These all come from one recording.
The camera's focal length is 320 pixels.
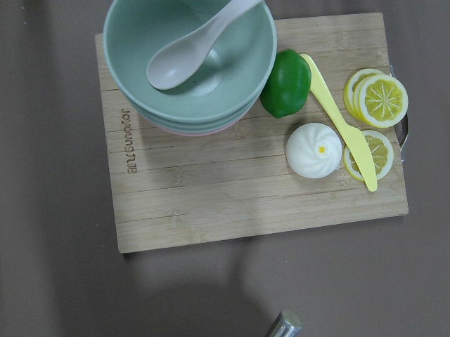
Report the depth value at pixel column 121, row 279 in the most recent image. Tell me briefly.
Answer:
Roughly 14.2 inches.
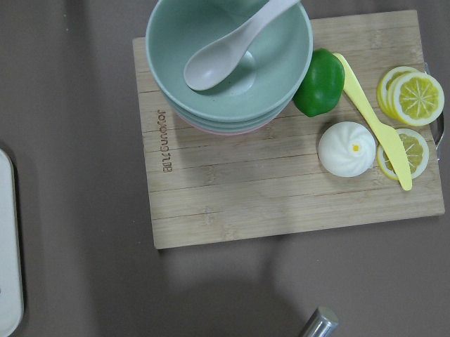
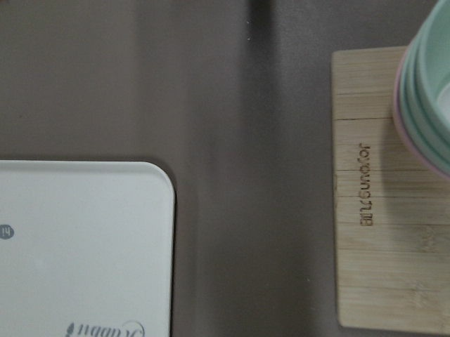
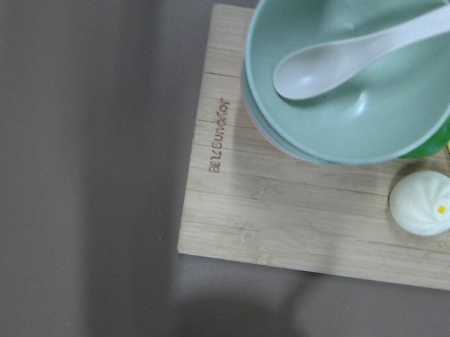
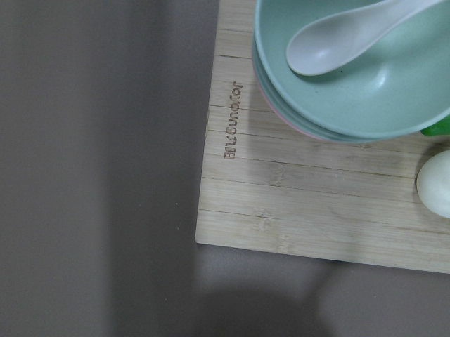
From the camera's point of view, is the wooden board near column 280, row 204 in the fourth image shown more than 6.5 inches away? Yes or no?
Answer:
Yes.
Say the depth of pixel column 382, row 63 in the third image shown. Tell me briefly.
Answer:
Its depth is about 10.9 inches.
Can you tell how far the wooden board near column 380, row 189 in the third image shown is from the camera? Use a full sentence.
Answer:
The wooden board near column 380, row 189 in the third image shown sits about 10.7 inches away.
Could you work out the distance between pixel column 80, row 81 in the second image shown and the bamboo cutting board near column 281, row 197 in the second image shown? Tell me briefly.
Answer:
Just about 10.6 inches.
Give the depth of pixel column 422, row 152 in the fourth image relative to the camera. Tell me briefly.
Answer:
Roughly 10.7 inches from the viewpoint.
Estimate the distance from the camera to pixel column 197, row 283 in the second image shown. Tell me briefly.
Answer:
14.7 inches from the camera.
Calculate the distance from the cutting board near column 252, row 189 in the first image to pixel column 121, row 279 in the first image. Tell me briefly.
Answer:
My estimate is 6.9 inches.
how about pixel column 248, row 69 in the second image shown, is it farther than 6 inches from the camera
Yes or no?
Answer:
Yes.
